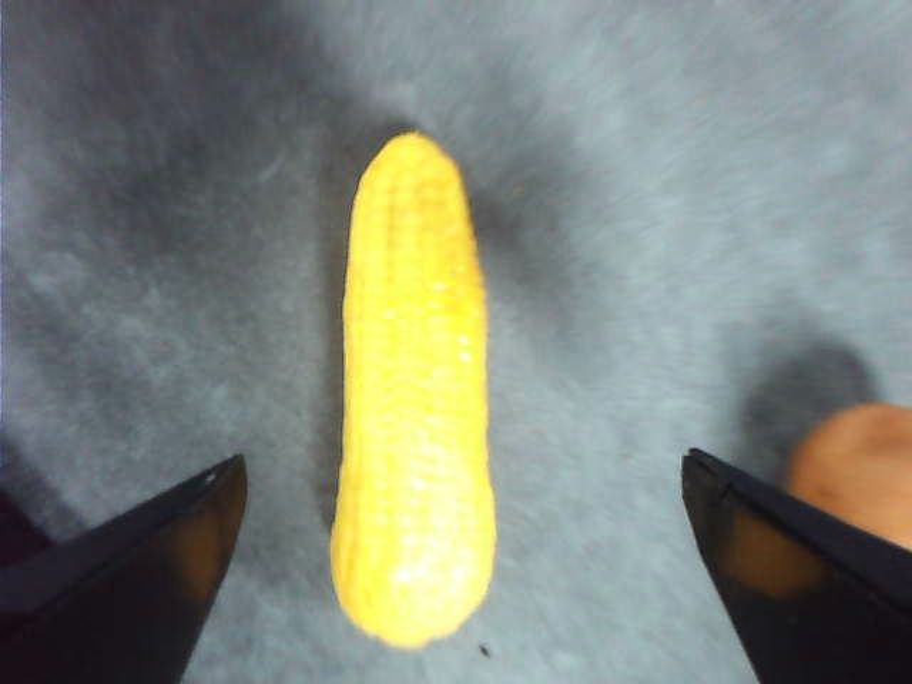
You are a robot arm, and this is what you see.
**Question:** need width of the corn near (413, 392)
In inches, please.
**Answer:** Around 1.6 in.

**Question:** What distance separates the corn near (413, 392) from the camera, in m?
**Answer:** Around 0.169 m.

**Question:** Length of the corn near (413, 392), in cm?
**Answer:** Around 13.8 cm.

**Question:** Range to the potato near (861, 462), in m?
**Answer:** Around 0.179 m.

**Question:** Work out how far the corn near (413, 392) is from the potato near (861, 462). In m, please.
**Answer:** Around 0.125 m.

